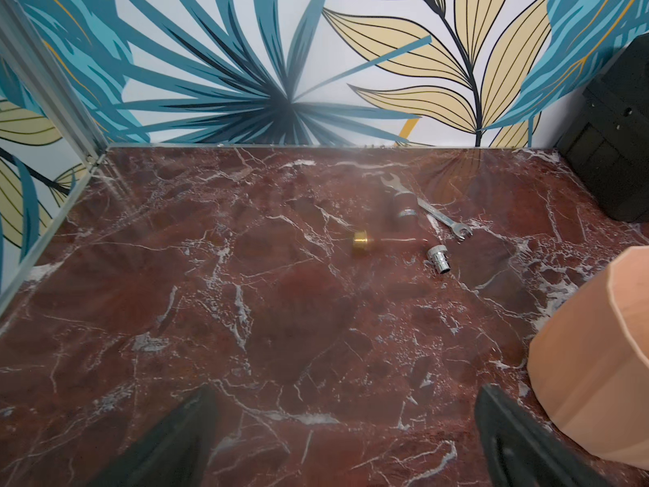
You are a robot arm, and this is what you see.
- Checking: how far is the spot at (196, 206) from my camera right now? Report lengths in cm. A rough figure will do. Use a full sentence.
- The photo places the spot at (196, 206) at a depth of 37 cm.
- Which is the far one, the spot at (531, 442) or the spot at (476, 16)? Use a full sentence.
- Between the spot at (531, 442) and the spot at (476, 16), the greater distance from the camera belongs to the spot at (476, 16).
- need distance the spot at (476, 16) to the spot at (531, 442)
Report lengths in cm. A rough figure will do. Use a full sentence.
- The estimated distance from the spot at (531, 442) to the spot at (476, 16) is 48 cm.
- From this vantage point, how far off is the spot at (327, 52)? Report lengths in cm. A rough figure will do. Use a full sentence.
- The spot at (327, 52) has a depth from the camera of 39 cm.
